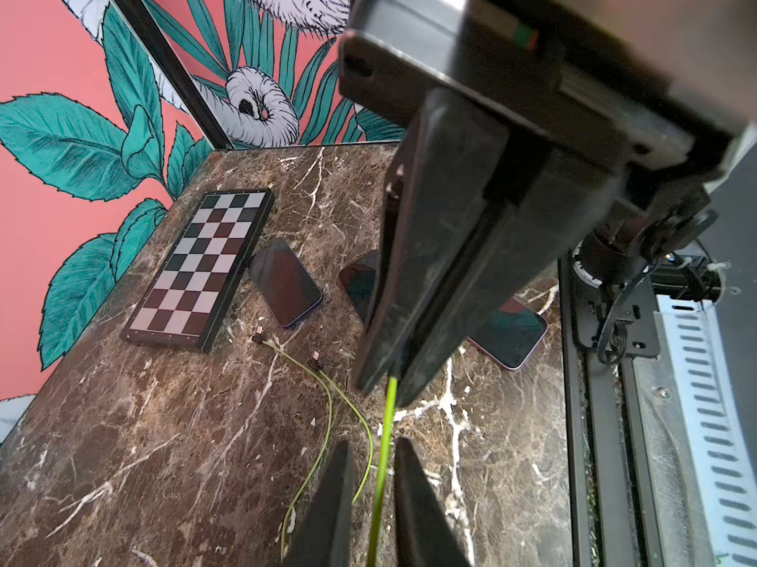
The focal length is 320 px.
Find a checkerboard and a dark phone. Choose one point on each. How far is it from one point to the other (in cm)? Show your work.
Checkerboard: pixel (179, 313), depth ≈ 45.9 cm
Dark phone: pixel (290, 290), depth ≈ 46.3 cm
Difference in the image plane ≈ 16.2 cm
Depth difference = 46.3 - 45.9 = 0.4 cm
Total distance = √(difference in the image plane² + depth difference²) = √(16.2² + 0.4²) = 16.2 cm
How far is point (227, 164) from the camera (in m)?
0.705
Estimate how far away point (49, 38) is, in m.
0.499
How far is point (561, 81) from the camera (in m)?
0.068
